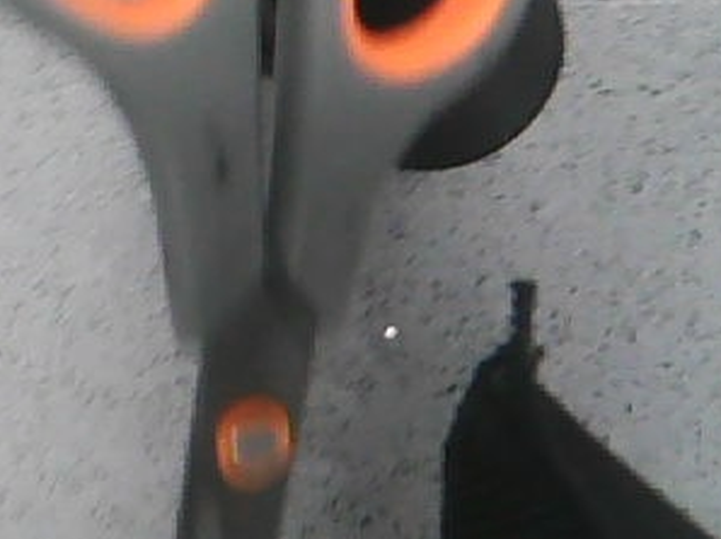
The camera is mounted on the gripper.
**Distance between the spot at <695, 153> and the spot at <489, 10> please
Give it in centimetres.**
23.4

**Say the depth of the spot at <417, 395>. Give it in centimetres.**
35.6

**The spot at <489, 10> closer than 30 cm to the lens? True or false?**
True

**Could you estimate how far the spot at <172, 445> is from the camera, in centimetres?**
37.0

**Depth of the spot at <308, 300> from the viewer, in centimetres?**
14.7

